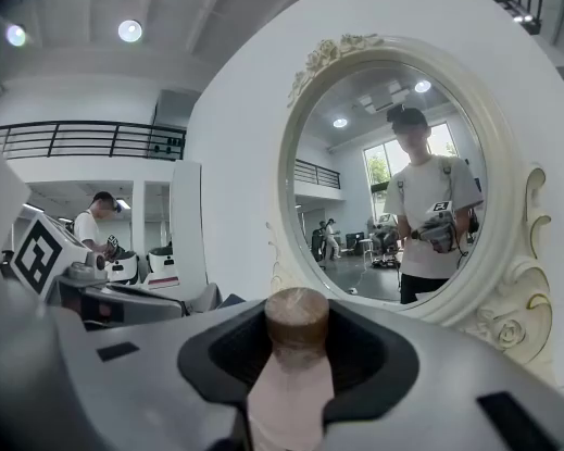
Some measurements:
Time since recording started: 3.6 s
How far does the camera sit from the brown wooden cap at (298, 315)? Answer: 8.2 centimetres
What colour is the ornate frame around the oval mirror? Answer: The ornate mirror frame is cream white.
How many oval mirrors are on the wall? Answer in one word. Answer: One
I want to know how far the spot at pixel (312, 286) is from the spot at pixel (311, 159). Answer: 33.3 centimetres
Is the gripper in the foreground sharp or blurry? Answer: Somewhat blurry
Distance of the spot at pixel (220, 273) relative to the spot at pixel (303, 274)? Answer: 89.4 centimetres
How far is it from the brown wooden cap at (298, 315) over to the spot at pixel (315, 64)? Answer: 51.1 centimetres
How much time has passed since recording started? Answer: 3.6 seconds have passed since recording started.
